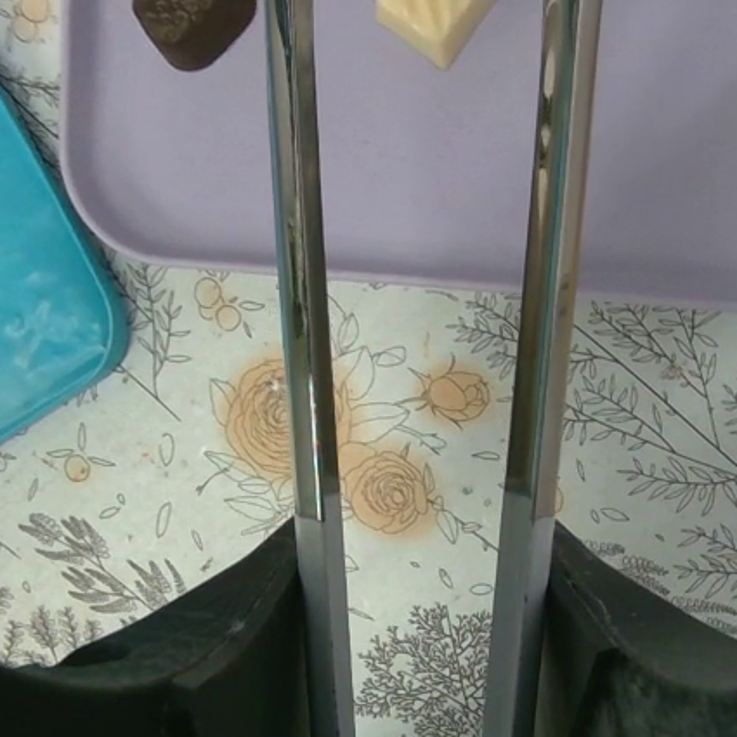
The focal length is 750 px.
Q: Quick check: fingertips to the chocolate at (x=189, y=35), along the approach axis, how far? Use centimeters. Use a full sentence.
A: Along the tool axis, the chocolate at (x=189, y=35) sits beyond the tool tip by 14.5 centimeters.
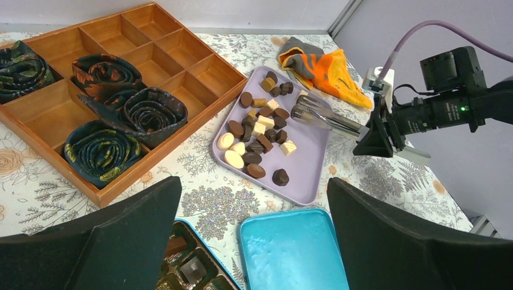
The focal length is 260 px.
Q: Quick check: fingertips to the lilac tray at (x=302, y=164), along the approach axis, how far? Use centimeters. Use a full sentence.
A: Along the tool axis, the lilac tray at (x=302, y=164) sits beyond the tool tip by 23.5 centimeters.
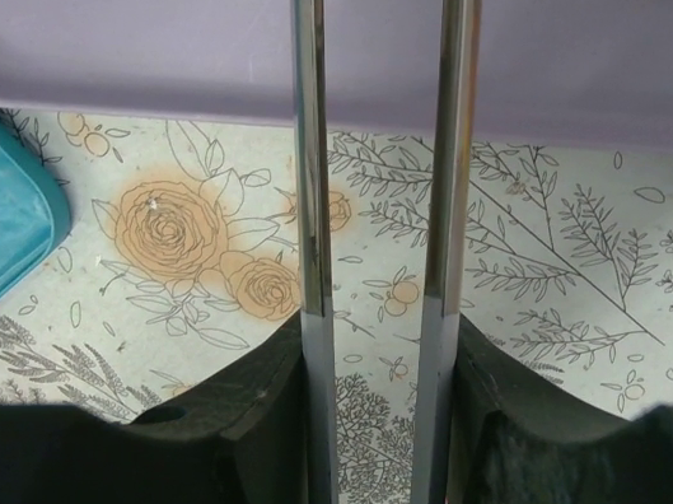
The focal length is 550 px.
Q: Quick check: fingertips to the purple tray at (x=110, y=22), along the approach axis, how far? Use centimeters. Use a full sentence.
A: Along the tool axis, the purple tray at (x=110, y=22) sits beyond the tool tip by 7.4 centimeters.
